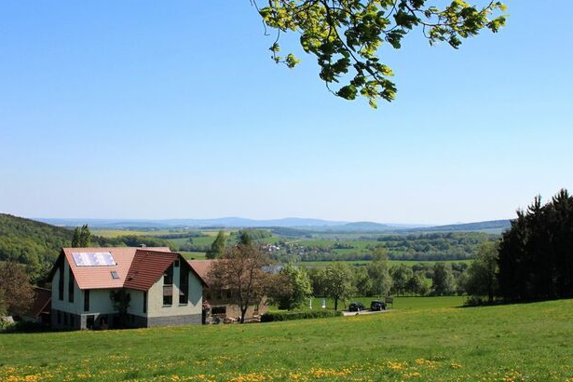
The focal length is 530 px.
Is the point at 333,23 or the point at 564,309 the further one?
the point at 564,309

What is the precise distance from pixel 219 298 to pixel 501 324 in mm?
42188

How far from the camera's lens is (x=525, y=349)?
20481 millimetres

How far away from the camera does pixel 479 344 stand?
22633mm

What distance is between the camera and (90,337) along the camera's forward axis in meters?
35.4

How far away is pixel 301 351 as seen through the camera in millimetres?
21918

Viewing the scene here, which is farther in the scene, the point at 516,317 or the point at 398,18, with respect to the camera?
the point at 516,317

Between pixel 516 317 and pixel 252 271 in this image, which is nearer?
pixel 516 317

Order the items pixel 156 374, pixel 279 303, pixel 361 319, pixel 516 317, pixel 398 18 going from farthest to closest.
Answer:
pixel 279 303
pixel 361 319
pixel 516 317
pixel 156 374
pixel 398 18

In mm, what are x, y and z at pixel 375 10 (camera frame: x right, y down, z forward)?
(1192, -2424, 7154)

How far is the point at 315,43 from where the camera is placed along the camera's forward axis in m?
7.74

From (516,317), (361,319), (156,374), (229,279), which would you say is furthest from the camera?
(229,279)

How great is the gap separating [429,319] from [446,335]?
39.1ft

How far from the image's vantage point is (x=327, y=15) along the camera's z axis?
7489 mm

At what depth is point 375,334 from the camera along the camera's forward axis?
99.7ft

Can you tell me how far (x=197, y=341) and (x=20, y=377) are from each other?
14.1 meters

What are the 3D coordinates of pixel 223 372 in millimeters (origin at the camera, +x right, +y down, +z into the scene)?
(-1954, 5604, 16484)

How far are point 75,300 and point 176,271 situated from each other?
10.3 m

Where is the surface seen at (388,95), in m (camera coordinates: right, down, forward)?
(1.36, -1.27, 7.04)

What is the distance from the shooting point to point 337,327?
1414 inches

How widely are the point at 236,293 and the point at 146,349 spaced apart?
34.3m

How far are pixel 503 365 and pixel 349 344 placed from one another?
9.03 m

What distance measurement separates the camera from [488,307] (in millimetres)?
46874
